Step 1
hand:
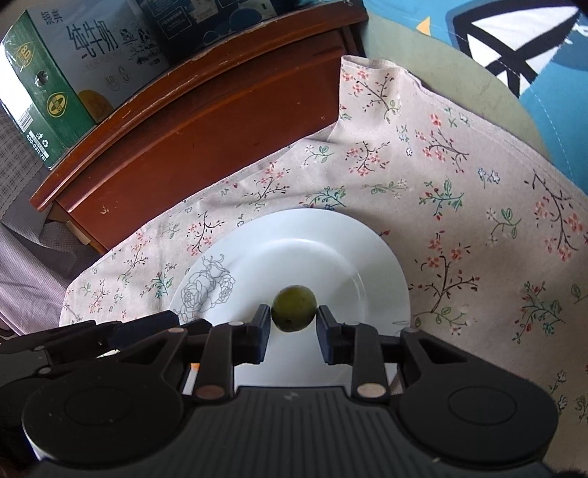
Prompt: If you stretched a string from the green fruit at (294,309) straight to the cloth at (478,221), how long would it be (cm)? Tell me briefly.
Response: roughly 16.2cm

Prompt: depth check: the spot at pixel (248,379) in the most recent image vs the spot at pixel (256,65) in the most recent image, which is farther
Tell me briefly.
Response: That's the spot at pixel (256,65) in the most recent image.

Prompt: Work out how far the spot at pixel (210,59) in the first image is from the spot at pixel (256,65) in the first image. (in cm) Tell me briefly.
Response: Roughly 5.1cm.

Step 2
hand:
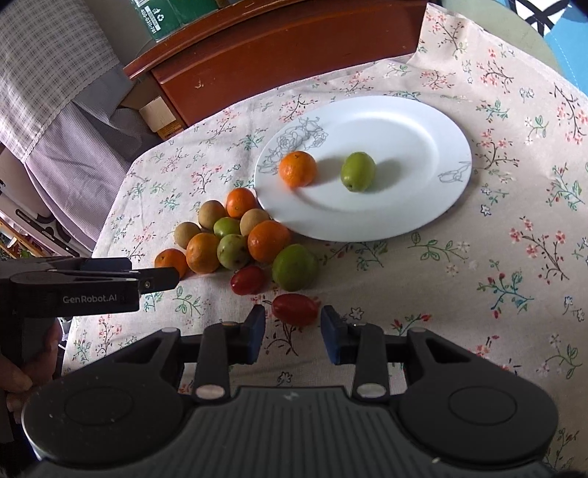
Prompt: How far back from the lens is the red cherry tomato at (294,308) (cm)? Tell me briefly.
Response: That's 17.0cm.

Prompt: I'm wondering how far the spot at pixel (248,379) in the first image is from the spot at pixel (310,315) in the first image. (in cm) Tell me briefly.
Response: Around 8.4cm.

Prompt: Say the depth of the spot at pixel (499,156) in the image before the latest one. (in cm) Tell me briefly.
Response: Close to 13.1cm.

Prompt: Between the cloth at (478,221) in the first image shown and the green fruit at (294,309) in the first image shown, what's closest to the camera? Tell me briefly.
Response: That's the green fruit.

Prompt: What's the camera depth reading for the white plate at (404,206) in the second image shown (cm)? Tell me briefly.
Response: 19.1cm or so.

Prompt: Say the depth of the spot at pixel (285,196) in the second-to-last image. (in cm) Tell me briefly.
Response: Depth: 29.0cm.

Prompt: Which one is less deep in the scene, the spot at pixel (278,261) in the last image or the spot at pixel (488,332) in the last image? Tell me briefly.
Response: The nearer one is the spot at pixel (488,332) in the last image.

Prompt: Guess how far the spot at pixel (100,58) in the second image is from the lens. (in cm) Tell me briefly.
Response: 42.0cm.

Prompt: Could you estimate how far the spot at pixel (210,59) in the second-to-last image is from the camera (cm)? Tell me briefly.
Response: The camera is 21.5cm from the spot at pixel (210,59) in the second-to-last image.

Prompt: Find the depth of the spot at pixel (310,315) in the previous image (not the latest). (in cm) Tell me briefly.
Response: The camera is 14.3cm from the spot at pixel (310,315) in the previous image (not the latest).

